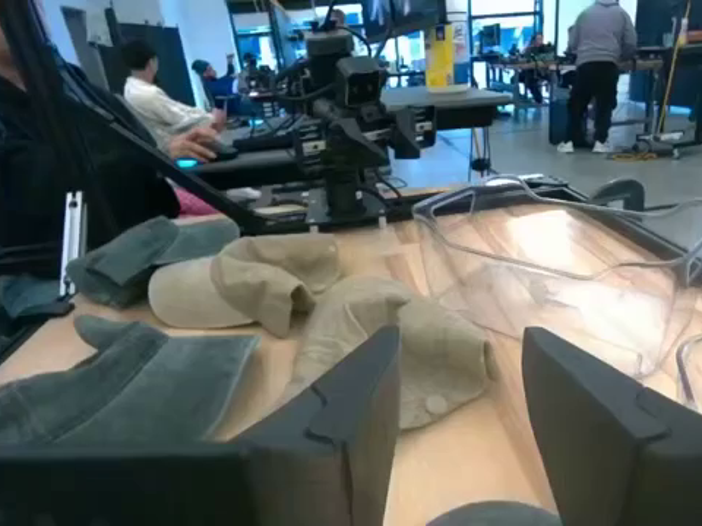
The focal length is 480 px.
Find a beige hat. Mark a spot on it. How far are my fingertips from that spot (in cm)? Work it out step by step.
Where the fingertips would meet: at (468, 346), depth ≈ 10.9 cm
Beige hat: at (247, 285), depth ≈ 46.6 cm
Forward = object depth - fingertip depth = 46.6 - 10.9 = 35.7 cm
Right of the fingertips ≈ -18.1 cm
Down from the fingertips ≈ 0.1 cm
Straight-line distance = √(forward² + right² + down²) = √(35.7² + (-18.1)² + 0.1²) = 40.0 cm
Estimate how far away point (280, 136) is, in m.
1.088
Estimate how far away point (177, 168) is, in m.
0.701
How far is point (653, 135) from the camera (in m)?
4.187
